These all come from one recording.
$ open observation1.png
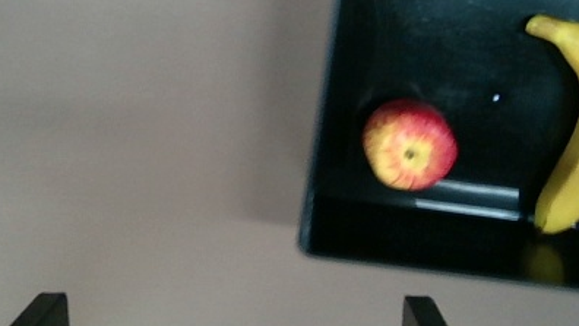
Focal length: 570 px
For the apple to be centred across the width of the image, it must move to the left.
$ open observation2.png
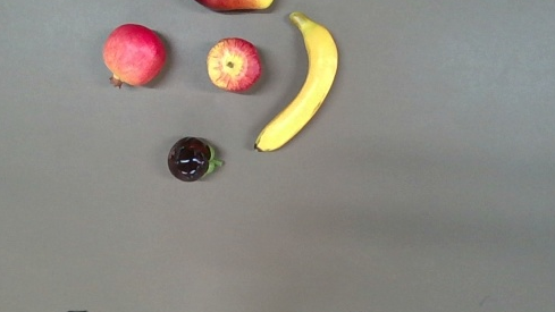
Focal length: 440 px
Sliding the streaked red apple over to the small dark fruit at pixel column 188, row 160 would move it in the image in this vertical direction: down.
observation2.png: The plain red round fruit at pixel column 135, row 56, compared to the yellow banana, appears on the left side in the image.
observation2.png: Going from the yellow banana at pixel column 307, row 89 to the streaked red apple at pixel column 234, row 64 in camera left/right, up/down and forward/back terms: 9.5 cm to the left, 2.6 cm up and 3.1 cm back.
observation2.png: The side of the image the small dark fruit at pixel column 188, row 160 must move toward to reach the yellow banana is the right.
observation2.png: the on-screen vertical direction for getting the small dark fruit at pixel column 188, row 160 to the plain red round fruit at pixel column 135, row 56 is up
